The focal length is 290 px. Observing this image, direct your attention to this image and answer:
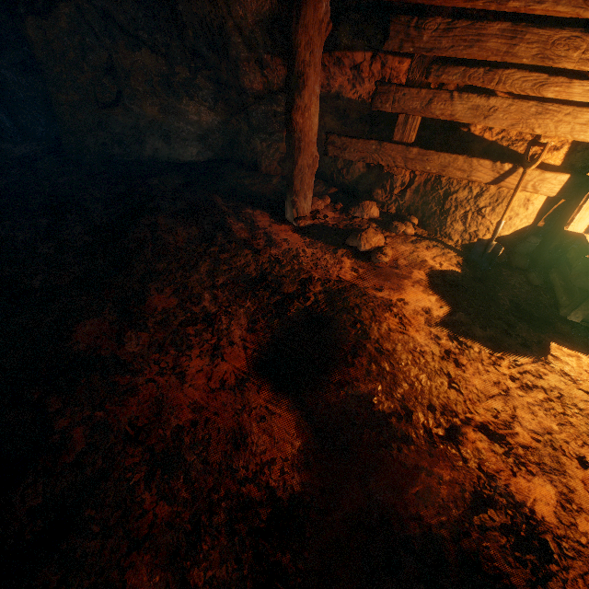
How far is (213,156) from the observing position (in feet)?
16.7

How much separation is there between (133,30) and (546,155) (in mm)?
5175

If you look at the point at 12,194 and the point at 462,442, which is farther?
the point at 12,194

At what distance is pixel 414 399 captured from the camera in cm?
222

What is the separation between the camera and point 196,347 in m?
2.62

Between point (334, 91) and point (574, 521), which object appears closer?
point (574, 521)

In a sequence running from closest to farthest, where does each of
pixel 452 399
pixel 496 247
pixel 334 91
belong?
pixel 452 399 < pixel 496 247 < pixel 334 91

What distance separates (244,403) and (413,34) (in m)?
3.46

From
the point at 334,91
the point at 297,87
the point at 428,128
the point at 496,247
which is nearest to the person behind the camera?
the point at 297,87

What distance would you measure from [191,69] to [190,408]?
4.47 m

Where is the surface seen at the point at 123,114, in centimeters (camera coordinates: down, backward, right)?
(-280, -459, -266)

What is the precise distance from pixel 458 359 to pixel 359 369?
89 cm

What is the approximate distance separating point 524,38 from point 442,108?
0.70 m

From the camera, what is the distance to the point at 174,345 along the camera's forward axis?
103 inches

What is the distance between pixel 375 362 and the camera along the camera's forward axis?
2375 mm

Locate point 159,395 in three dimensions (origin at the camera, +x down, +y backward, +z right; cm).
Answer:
(79, -231, -106)

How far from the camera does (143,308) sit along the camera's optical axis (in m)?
2.79

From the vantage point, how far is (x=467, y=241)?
361cm

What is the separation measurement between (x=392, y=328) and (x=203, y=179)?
371cm

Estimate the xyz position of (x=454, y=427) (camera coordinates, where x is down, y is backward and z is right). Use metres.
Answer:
(0.96, -2.13, 1.16)

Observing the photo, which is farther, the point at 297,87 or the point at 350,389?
the point at 297,87

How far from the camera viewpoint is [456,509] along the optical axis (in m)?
1.74

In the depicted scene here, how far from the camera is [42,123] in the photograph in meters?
5.21
